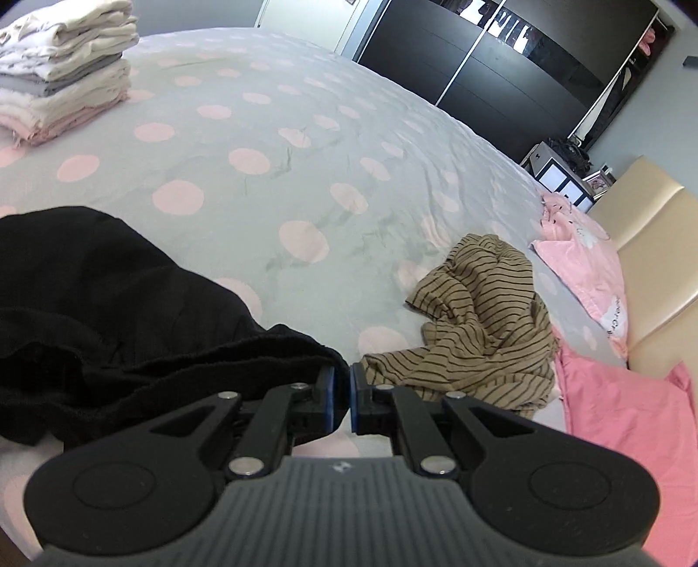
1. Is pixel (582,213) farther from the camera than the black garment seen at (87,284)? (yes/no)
Yes
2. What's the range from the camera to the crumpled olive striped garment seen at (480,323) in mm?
418 millimetres
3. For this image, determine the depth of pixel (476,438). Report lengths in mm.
62 millimetres
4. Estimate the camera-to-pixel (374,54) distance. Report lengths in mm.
1925 millimetres
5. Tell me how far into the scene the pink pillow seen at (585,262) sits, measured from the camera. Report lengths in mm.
761 millimetres
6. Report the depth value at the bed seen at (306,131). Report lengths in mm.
623 millimetres
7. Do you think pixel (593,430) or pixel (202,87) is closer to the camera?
Pixel (593,430)
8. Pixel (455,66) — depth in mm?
1754 millimetres
